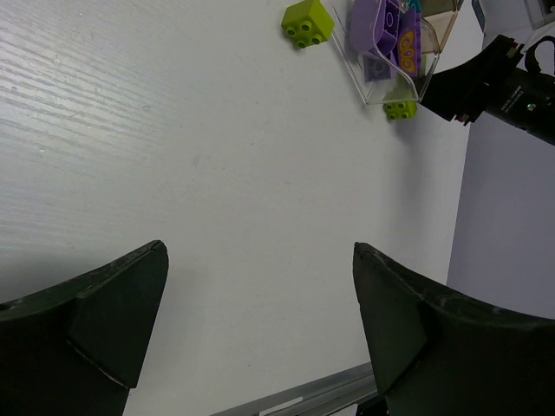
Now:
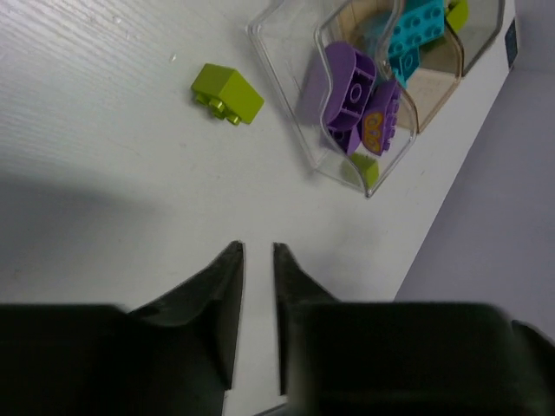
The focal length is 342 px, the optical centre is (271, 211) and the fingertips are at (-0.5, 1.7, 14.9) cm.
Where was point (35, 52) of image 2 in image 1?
out of view
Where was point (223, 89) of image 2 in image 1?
[311, 10]
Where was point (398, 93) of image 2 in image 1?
[419, 17]
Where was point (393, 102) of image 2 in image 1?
[418, 24]
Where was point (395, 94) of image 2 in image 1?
[418, 18]
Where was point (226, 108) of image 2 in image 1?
[313, 26]
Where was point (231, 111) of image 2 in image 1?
[316, 29]
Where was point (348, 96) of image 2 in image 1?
[385, 21]
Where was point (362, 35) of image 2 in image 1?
out of view
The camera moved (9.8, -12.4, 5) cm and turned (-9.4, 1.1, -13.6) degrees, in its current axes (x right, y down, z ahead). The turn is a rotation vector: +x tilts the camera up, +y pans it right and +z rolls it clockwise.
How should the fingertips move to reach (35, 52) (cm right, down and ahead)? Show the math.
Same point in image 1: out of view, so can't triangulate
Depth by eye ≈ 15.7 cm
Right of the camera ≈ -11.0 cm
Down from the camera ≈ -7.4 cm
From the fingertips = (right, down, depth) - fingertips = (-11.0, -7.4, 15.7) - (-0.5, 1.7, 14.9) = (-10.5, -9.1, 0.8) cm
Is that point where the fingertips would close? no
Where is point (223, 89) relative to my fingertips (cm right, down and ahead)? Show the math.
Same point in image 1: (311, 10)
Lens distortion: small
With the camera's turn undone = (311, 10) rotated by (9.4, -1.1, 13.6) degrees = (367, -56)
Disparity in y = -56 - 89 = -145 px
Pixels from centre = -56 - 211 = -267 px
Depth = (focal length × move down - pixels from centre × move ahead) / disparity = (342 × (-12.4) - (-267) × 5) / (-145) = (-4240.8 - (-1335)) / (-145) = -2905.8 / (-145) = 20.0 cm
Right of the camera = (x - centre x) × depth / focal length = (223 - 271) × 20.0 / 342 = -2.8 cm
Down from the camera = (y - centre y) × depth / focal length = (89 - 211) × 20.0 / 342 = -7.1 cm
From the fingertips = (right, down, depth) - fingertips = (-2.8, -7.1, 20.0) - (-0.5, 1.7, 14.9) = (-2.3, -8.8, 5.1) cm
Is that point where the fingertips would close? no
